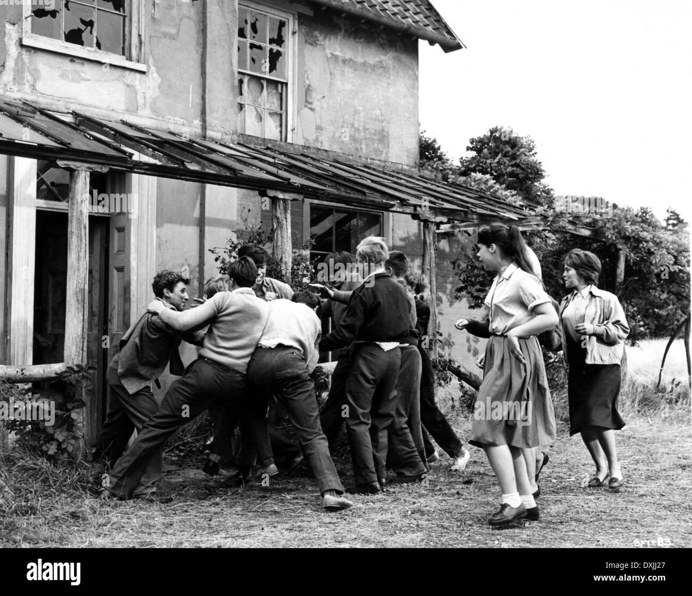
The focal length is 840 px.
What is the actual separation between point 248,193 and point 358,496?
14.2ft

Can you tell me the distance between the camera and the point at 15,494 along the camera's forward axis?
18.1ft

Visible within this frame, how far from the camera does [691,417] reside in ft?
37.3

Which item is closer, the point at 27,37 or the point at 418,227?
the point at 27,37

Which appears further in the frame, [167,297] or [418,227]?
[418,227]

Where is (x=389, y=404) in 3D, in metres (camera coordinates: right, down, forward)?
(0.35, 0.86, 6.77)

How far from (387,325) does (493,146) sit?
10462 mm

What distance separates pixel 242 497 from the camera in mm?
6422

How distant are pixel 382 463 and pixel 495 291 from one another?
198 centimetres

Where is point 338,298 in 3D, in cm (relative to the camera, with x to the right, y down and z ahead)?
(-6, 0, 677)

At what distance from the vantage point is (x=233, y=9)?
9.73 m

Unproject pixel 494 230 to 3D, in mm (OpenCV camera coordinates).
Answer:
(984, -445, 5539)

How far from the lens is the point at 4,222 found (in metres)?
7.61

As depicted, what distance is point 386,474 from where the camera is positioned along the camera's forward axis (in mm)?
7129

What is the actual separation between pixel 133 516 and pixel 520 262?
3080mm

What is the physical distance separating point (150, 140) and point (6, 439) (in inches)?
129

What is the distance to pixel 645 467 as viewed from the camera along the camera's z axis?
316 inches

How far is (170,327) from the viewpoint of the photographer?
6000 millimetres

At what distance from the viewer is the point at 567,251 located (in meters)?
12.8

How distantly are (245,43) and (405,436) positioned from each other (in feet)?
18.4
